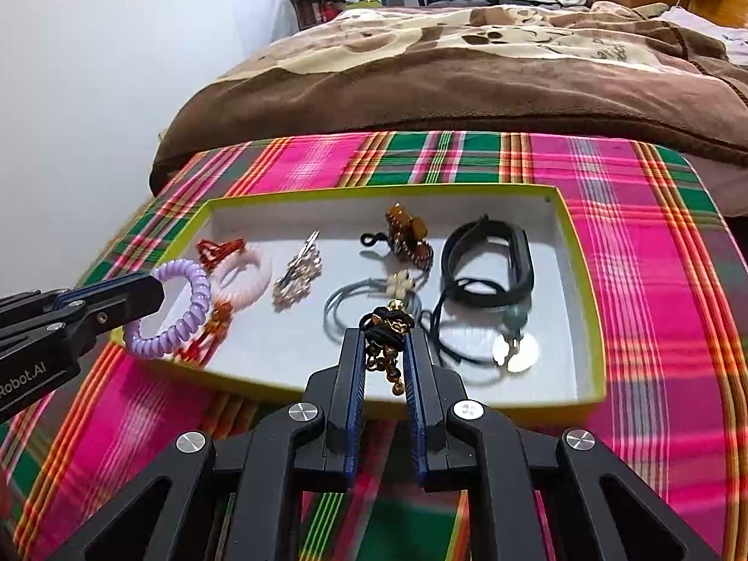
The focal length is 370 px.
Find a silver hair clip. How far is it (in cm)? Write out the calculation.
Position in the image: (297, 275)
Edges: (277, 311), (318, 248)
Apparent span = √((318 - 277)² + (311 - 248)²) = 75 px
True span ≈ 5.2 cm
Depth = focal length · true span / apparent span = 370 · 5.2 / 75 = 25.7 cm
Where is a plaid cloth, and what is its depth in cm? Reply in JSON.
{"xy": [681, 278], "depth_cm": 18.3}
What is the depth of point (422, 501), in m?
0.133
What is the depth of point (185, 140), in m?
0.771
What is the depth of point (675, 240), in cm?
20.6
